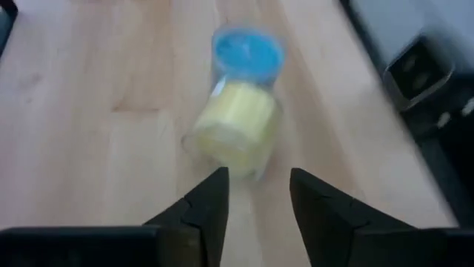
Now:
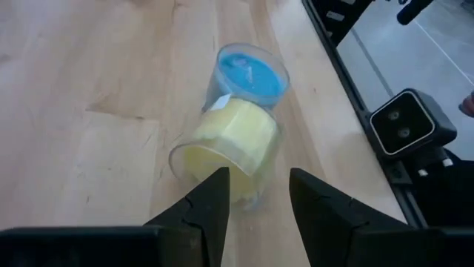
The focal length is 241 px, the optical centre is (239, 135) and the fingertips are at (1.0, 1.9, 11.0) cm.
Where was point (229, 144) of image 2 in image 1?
[229, 129]
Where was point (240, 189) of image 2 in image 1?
[245, 164]
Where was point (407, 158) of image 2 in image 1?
[430, 104]
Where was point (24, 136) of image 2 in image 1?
[64, 143]
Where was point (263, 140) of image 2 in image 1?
[261, 118]
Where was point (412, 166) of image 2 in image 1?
[436, 112]
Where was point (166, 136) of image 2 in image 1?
[180, 122]
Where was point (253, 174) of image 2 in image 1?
[255, 151]
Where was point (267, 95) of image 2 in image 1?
[266, 69]
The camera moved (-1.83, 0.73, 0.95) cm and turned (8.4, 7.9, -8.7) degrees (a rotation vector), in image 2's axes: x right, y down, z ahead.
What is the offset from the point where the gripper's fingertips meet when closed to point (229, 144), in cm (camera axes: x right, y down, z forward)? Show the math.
In image 1: (229, 129)
Lens distortion: small
Without the rotation = (229, 129) rotated by (-8.4, -7.9, 8.7) degrees = (194, 161)
Parallax in x = 194 - 229 = -35 px
Pixels from centre = 194 - 239 = -45 px
Depth = (focal length * move right - pixels from centre * move ahead) / parallax = (241 * (-1.83) - (-45) * 0.95) / (-35) = (-441.03 - (-42.75)) / (-35) = -398.28 / (-35) = 11.4 cm
Right of the camera = (x - centre x) * depth / focal length = (229 - 239) * 11.4 / 241 = -0.5 cm
Down from the camera = (y - centre y) * depth / focal length = (144 - 135) * 11.4 / 241 = 0.4 cm
From the fingertips = (right, down, depth) - fingertips = (-0.5, 0.4, 11.4) - (1.0, 1.9, 11.0) = (-1.5, -1.5, 0.4) cm
Between the fingers? maybe
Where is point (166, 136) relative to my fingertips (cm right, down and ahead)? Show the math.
In image 1: (180, 122)
Lens distortion: small
Without the rotation = (180, 122) rotated by (-8.4, -7.9, 8.7) degrees = (143, 146)
Parallax in x = 143 - 166 = -23 px
Pixels from centre = 143 - 239 = -96 px
Depth = (focal length * move right - pixels from centre * move ahead) / parallax = (241 * (-1.83) - (-96) * 0.95) / (-23) = (-441.03 - (-91.2)) / (-23) = -349.83 / (-23) = 15.2 cm
Right of the camera = (x - centre x) * depth / focal length = (166 - 239) * 15.2 / 241 = -4.6 cm
Down from the camera = (y - centre y) * depth / focal length = (136 - 135) * 15.2 / 241 = 0.1 cm
From the fingertips = (right, down, depth) - fingertips = (-4.6, 0.1, 15.2) - (1.0, 1.9, 11.0) = (-5.6, -1.8, 4.2) cm
Between the fingers? no
